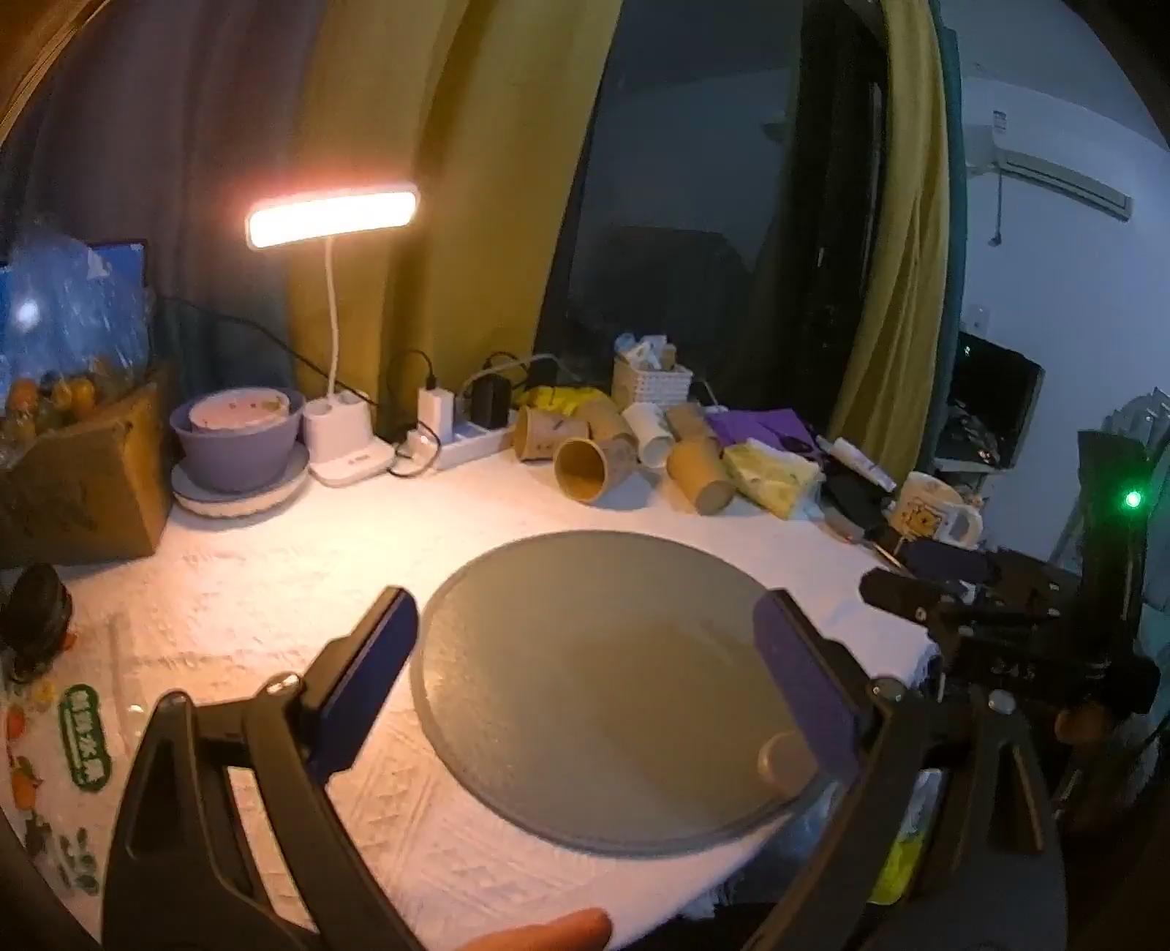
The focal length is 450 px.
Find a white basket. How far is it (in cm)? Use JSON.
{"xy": [664, 388], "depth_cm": 66.4}
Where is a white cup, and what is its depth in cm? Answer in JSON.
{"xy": [643, 418], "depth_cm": 62.6}
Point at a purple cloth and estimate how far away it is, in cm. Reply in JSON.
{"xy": [782, 431], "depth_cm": 71.9}
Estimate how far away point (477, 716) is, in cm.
24.1
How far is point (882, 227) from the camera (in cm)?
86.0
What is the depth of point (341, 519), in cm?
39.8
